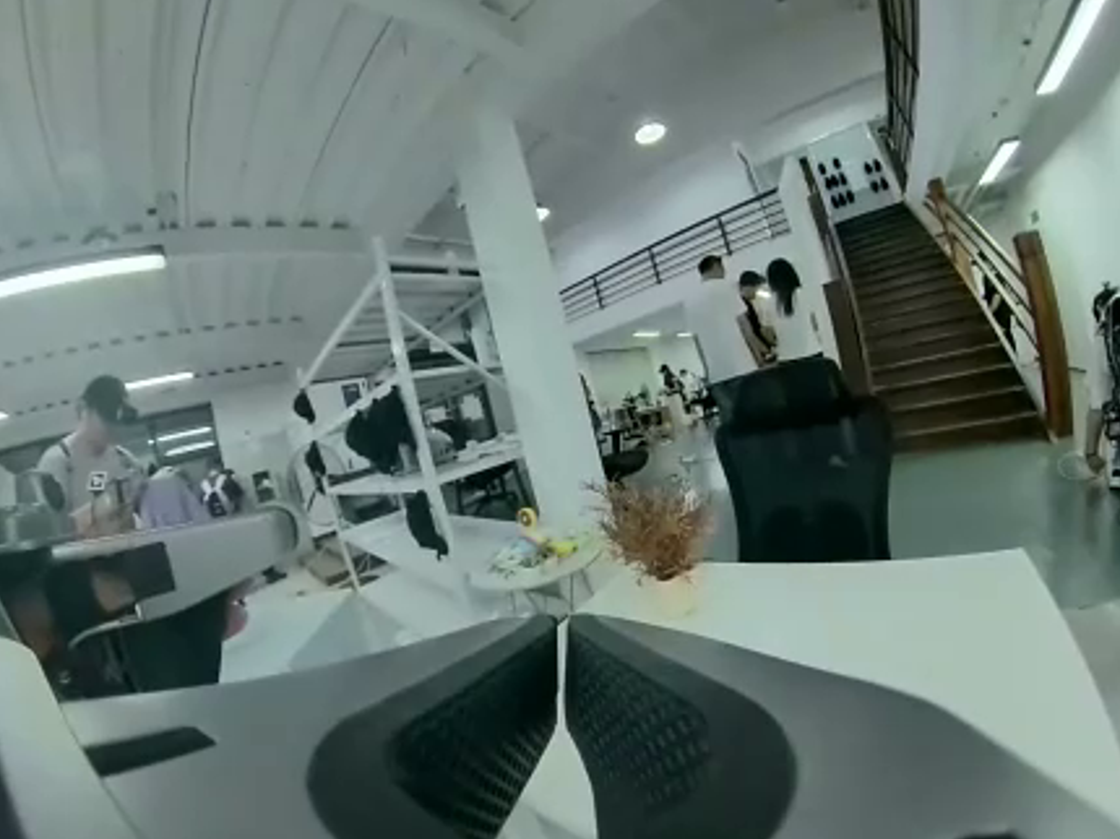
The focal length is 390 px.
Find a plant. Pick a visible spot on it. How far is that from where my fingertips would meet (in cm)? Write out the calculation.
Where the fingertips would meet: pixel (549, 602), depth ≈ 10.7 cm
Plant: pixel (657, 519), depth ≈ 58.5 cm
Ahead = object depth - fingertip depth = 58.5 - 10.7 = 47.8 cm
Right of the fingertips ≈ 13.5 cm
Down from the fingertips ≈ 10.4 cm
Total distance = √(ahead² + right² + down²) = √(47.8² + 13.5² + 10.4²) = 50.7 cm
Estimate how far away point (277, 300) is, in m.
3.014
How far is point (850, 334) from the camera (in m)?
2.286
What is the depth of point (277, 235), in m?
2.063
